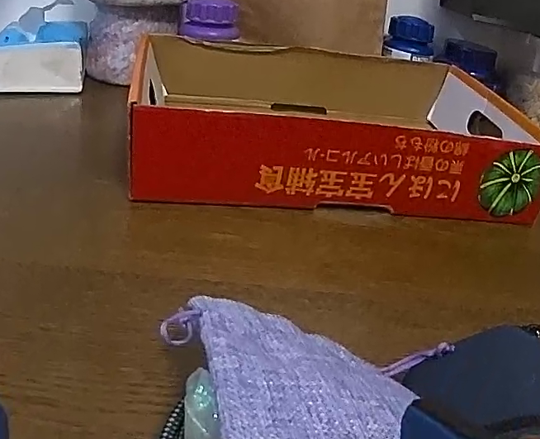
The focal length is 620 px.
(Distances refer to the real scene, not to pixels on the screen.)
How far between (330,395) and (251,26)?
0.538 meters

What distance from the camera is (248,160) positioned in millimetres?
410

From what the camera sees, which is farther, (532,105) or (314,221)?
(532,105)

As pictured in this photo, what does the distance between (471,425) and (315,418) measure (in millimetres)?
77

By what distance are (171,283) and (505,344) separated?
0.600 ft

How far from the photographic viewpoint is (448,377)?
24.6cm

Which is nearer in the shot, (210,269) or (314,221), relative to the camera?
(210,269)

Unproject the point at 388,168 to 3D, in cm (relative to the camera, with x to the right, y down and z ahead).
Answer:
(8.3, -3.6, 42.7)

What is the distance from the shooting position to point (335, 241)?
0.405 meters

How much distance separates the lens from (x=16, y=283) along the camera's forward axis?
0.320m

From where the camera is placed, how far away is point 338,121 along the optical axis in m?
0.403

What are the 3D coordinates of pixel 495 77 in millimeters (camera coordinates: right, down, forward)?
(273, -171, 694)

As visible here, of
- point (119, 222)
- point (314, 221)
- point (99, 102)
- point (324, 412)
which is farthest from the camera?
point (99, 102)

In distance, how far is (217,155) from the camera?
1.327ft

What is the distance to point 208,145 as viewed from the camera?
400 millimetres

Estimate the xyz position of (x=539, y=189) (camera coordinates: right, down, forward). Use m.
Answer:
(0.214, -0.025, 0.455)

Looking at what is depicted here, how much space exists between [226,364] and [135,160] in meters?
0.226

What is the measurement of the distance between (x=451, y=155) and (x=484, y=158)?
0.028 m

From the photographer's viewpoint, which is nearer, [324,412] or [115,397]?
[324,412]

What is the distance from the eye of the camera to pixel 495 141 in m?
0.427

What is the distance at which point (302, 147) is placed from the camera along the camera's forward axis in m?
0.409

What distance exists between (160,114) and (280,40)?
318mm

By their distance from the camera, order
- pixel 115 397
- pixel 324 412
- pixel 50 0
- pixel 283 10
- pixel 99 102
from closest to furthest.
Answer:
pixel 324 412
pixel 115 397
pixel 99 102
pixel 283 10
pixel 50 0
